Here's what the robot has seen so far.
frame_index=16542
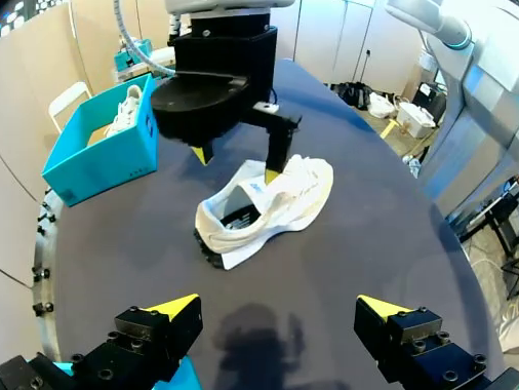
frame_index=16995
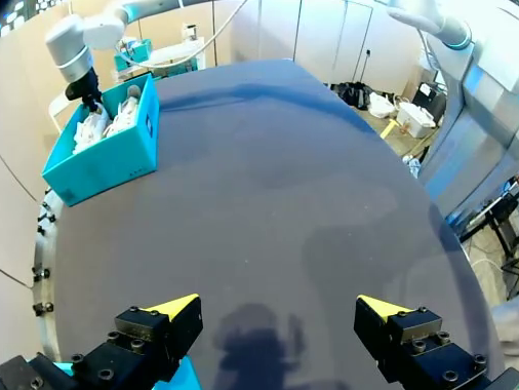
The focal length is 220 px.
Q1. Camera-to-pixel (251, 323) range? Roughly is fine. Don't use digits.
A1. Twenty-nine centimetres.

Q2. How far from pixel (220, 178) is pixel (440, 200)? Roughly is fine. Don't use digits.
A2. Eighty-two centimetres.

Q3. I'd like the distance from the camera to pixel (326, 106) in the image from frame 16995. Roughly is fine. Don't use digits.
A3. Sixty-seven centimetres.

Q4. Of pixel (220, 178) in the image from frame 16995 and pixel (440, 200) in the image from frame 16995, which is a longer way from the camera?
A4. Pixel (440, 200) in the image from frame 16995.

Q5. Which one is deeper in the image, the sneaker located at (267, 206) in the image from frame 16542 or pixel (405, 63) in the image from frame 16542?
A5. Pixel (405, 63) in the image from frame 16542.

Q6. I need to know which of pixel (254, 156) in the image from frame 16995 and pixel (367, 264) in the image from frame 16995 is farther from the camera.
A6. Pixel (254, 156) in the image from frame 16995.

